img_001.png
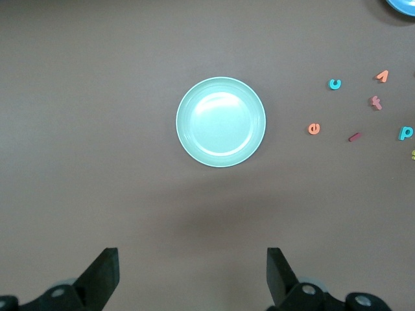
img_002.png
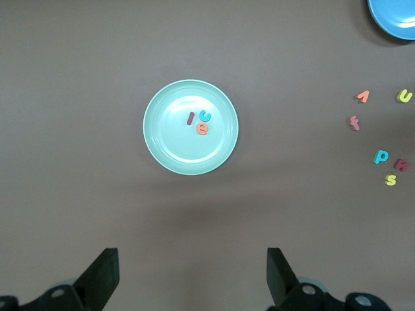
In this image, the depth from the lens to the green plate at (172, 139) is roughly 540 mm.
